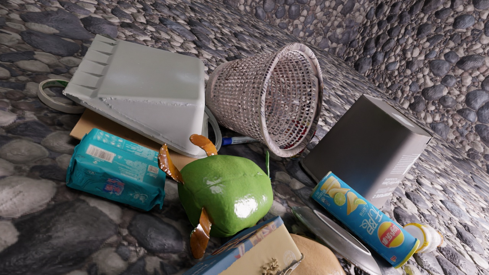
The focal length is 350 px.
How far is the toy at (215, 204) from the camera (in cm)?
52.5
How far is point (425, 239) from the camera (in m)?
0.742
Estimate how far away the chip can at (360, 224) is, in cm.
69.9
